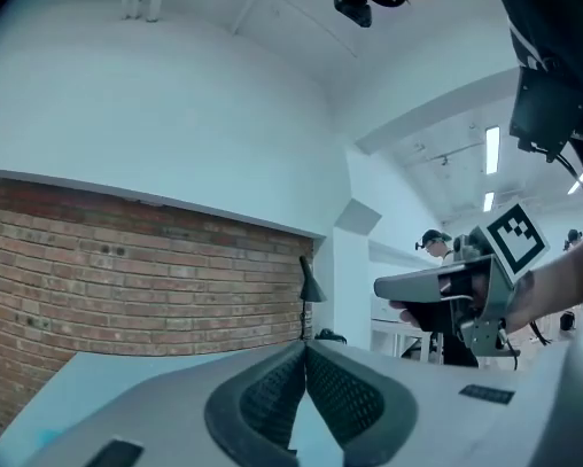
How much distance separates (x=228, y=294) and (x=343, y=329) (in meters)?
0.717

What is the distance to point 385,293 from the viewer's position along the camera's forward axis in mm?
163

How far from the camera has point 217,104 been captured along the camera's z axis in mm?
825

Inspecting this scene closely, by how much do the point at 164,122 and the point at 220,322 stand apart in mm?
989

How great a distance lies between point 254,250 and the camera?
3.088ft

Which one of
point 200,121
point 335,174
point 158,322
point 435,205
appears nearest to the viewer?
point 158,322

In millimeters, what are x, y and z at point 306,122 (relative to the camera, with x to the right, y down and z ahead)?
(109, -867, 1238)

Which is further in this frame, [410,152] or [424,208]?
[424,208]

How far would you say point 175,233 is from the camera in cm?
72.8

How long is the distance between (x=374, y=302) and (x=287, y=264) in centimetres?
92.3

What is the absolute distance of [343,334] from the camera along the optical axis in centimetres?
93.6

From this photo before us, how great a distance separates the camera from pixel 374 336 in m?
1.444

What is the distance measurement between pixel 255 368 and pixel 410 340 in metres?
3.128

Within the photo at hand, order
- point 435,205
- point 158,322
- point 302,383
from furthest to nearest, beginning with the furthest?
point 435,205 > point 158,322 > point 302,383

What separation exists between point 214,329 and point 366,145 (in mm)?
1563

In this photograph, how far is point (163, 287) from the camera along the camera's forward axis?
64.6 centimetres

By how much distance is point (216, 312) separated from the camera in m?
0.751

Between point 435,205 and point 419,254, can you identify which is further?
point 435,205

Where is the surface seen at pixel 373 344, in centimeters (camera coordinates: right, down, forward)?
(82.0, 111.3, 141.5)

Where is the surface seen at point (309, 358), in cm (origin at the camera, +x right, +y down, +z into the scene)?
(1.0, 7.7, 9.0)

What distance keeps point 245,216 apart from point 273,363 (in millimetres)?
790

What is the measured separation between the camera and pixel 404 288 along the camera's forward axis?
0.492 feet

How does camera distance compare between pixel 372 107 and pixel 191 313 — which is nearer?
pixel 191 313
